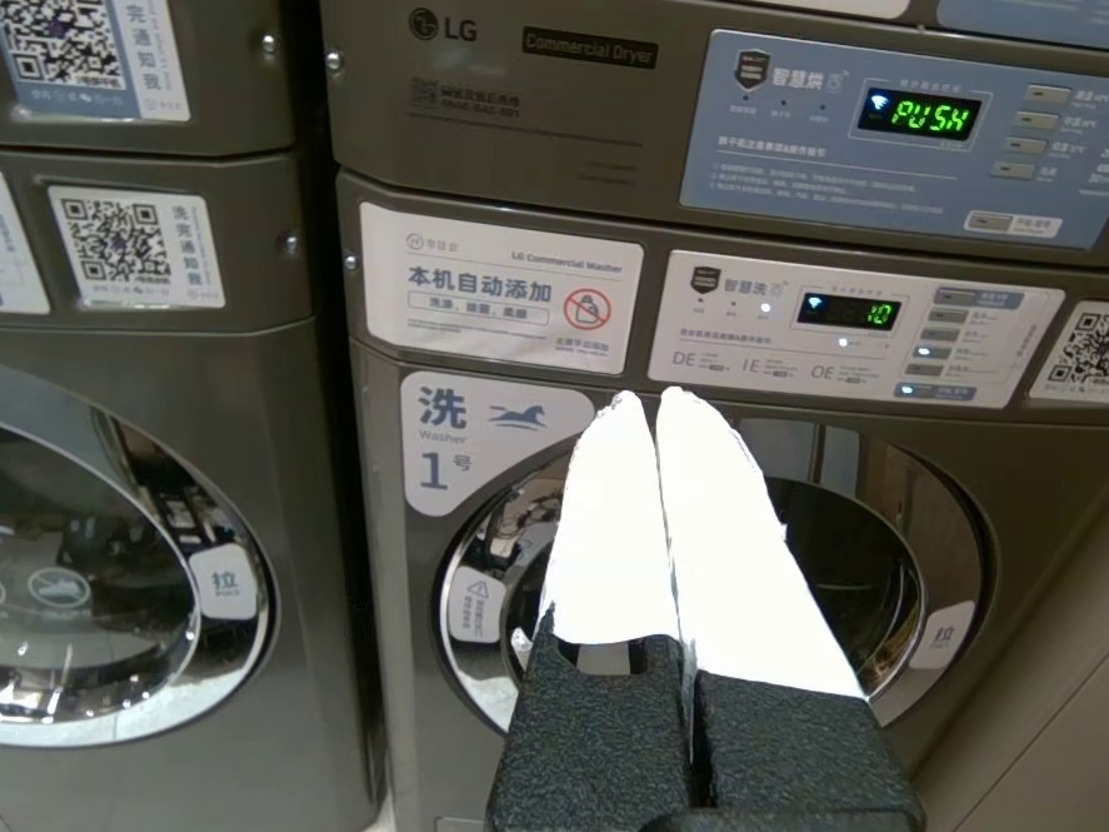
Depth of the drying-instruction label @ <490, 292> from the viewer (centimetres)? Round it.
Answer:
56 centimetres
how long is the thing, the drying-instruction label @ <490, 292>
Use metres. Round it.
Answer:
0.19 metres
